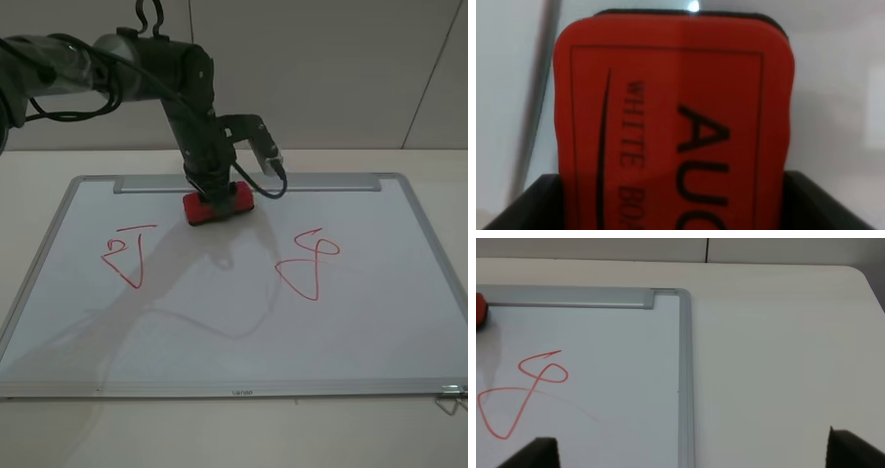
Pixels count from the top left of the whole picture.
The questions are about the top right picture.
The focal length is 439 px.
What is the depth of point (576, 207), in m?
0.099
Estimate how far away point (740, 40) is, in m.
0.087
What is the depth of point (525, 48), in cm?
12.4
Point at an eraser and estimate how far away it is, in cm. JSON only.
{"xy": [675, 136], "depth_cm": 9.2}
